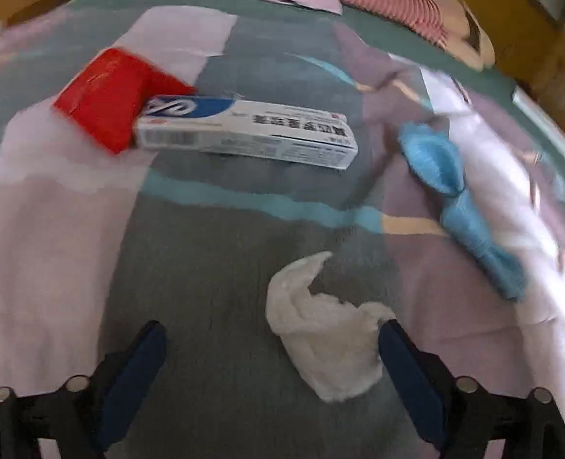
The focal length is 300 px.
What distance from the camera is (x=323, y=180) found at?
18.9cm

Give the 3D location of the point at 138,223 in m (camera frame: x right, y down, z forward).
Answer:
(-0.072, -0.004, 0.138)

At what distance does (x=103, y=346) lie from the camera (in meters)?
0.102

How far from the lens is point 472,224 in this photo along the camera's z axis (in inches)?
7.15

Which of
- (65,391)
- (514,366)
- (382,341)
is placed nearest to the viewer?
(65,391)

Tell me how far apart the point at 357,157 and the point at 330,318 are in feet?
0.451

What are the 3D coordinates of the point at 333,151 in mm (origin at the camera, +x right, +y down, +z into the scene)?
(32, -49, 180)

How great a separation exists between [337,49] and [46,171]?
1.198 feet

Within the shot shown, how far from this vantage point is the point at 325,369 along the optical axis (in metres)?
0.110

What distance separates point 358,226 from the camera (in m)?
0.175

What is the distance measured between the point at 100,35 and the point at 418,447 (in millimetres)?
478

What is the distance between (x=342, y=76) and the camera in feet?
0.948

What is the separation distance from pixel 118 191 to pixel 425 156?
212 millimetres

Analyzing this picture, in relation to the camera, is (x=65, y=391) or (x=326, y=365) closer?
(x=65, y=391)

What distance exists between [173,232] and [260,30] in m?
0.334

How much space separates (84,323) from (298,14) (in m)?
0.571

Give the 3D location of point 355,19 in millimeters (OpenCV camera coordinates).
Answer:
(175, -495, 561)

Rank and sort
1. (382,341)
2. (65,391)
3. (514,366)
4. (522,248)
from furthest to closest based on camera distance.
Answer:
(522,248), (514,366), (382,341), (65,391)

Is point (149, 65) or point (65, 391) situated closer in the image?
point (65, 391)

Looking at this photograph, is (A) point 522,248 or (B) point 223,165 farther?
(A) point 522,248

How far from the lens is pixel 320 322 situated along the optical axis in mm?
114

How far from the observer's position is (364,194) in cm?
19.3

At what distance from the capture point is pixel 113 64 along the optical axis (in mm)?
147
